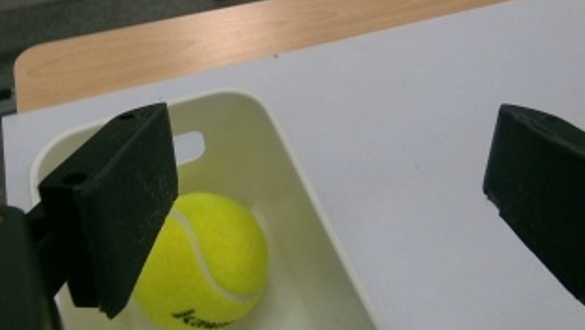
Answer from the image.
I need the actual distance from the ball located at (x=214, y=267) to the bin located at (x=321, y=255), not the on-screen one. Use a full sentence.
A string stretched from the ball located at (x=214, y=267) to the bin located at (x=321, y=255) would measure 5.0 centimetres.

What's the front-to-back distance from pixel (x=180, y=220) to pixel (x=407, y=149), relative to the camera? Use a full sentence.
Pixel (x=407, y=149) is more remote from the camera than pixel (x=180, y=220) by 10.9 centimetres.

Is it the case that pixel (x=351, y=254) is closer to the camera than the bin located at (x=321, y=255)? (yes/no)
No.

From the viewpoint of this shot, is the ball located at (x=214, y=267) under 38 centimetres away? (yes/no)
Yes.

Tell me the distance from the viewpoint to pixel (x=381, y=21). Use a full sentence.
Seen from the camera, pixel (x=381, y=21) lies at a depth of 41.0 centimetres.

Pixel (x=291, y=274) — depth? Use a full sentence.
The estimated depth of pixel (x=291, y=274) from the camera is 22.6 centimetres.

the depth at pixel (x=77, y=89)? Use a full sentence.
The estimated depth of pixel (x=77, y=89) from the camera is 33.8 centimetres.

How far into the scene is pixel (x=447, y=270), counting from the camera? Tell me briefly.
The camera is separated from pixel (x=447, y=270) by 24.4 centimetres.

